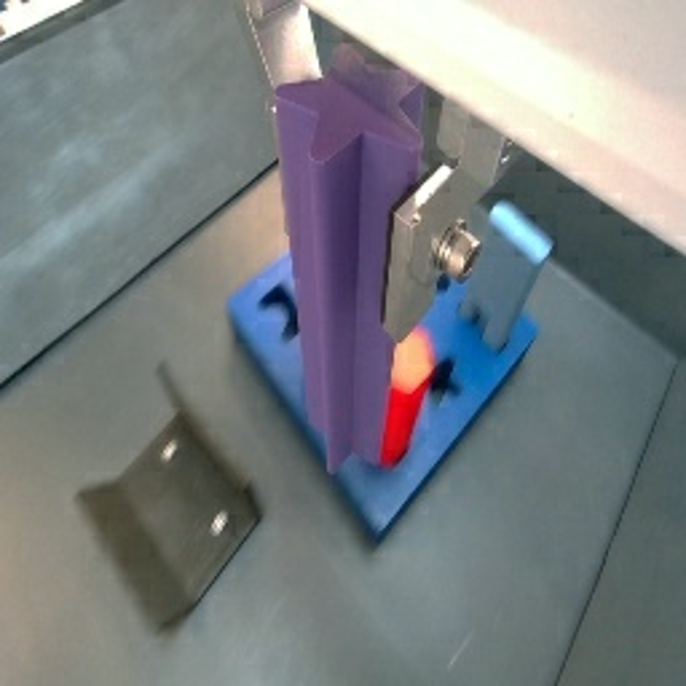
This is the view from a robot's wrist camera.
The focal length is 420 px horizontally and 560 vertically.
Which of the point at (472, 588) and the point at (301, 54) is at the greater distance from the camera? The farther one is the point at (472, 588).
Which of the point at (472, 306) and the point at (180, 631) is at the greater distance from the camera? The farther one is the point at (472, 306).
Which of the point at (357, 167) and the point at (255, 301) is at the greater distance from the camera? The farther one is the point at (255, 301).
What's the depth to the point at (33, 448)? 41.2 centimetres from the camera.
Based on this photo, what's the distance between the point at (33, 448) and the point at (472, 588)? About 43.3 centimetres, straight-line.
What's the length of the vector from the point at (180, 631) to the point at (255, 301)? I'd say 23.4 centimetres.
